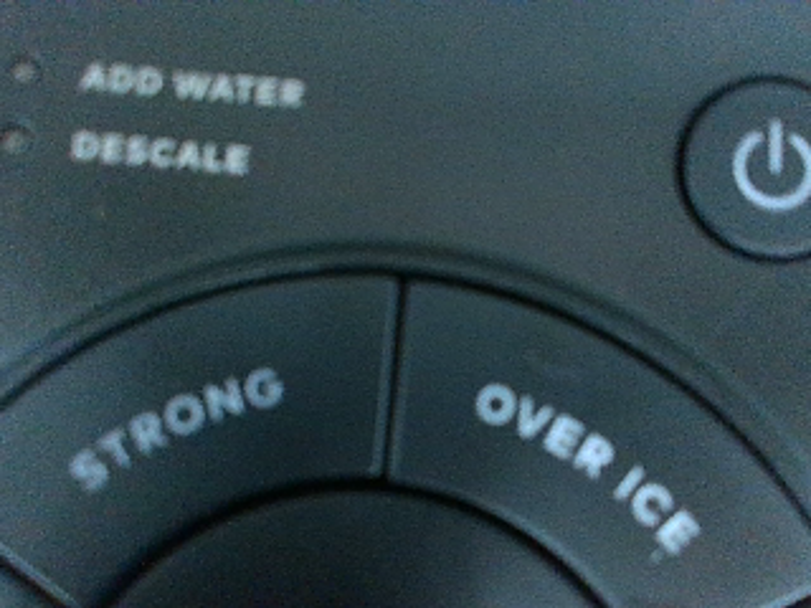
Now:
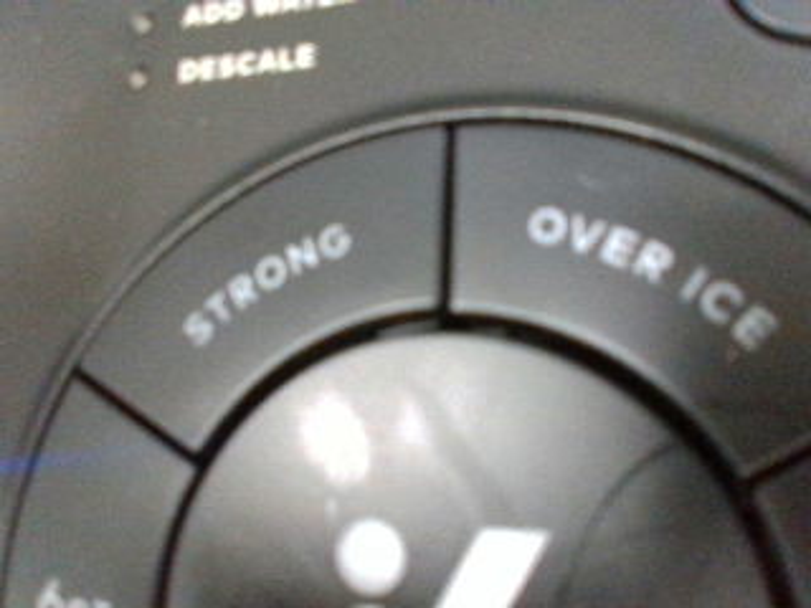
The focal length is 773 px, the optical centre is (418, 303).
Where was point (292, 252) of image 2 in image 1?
[213, 394]
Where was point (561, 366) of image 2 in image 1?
[496, 550]
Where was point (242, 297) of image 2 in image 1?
[146, 440]
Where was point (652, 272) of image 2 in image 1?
[592, 466]
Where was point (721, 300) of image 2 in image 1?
[651, 502]
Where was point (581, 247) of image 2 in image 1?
[527, 431]
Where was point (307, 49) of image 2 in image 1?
[240, 152]
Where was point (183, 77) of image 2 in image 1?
[78, 152]
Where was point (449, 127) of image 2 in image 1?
[402, 279]
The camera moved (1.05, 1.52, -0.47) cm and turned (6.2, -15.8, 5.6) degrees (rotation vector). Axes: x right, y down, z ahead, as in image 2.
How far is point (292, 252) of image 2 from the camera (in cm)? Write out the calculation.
Same point in image 1: (213, 394)
Lens distortion: small
Corrected for the turn = (213, 394) rotated by (-6.2, 15.8, -5.6) degrees = (443, 485)
Disparity in y = 485 - 252 = 233 px
Pixels from centre = 485 - 303 = 182 px
Depth = (focal length * move down - pixels from centre * move ahead) / disparity = (773 * 1.52 - 182 * (-0.47)) / 233 = (1174.96 - (-85.54)) / 233 = 1260.5 / 233 = 5.4 cm
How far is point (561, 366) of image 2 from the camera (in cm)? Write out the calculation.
Same point in image 1: (496, 550)
Lens distortion: small
Corrected for the turn = (496, 550) rotated by (-6.2, 15.8, -5.6) degrees = (764, 648)
Disparity in y = 648 - 366 = 282 px
Pixels from centre = 648 - 303 = 345 px
Depth = (focal length * move down - pixels from centre * move ahead) / disparity = (773 * 1.52 - 345 * (-0.47)) / 282 = (1174.96 - (-162.15)) / 282 = 1337.11 / 282 = 4.7 cm
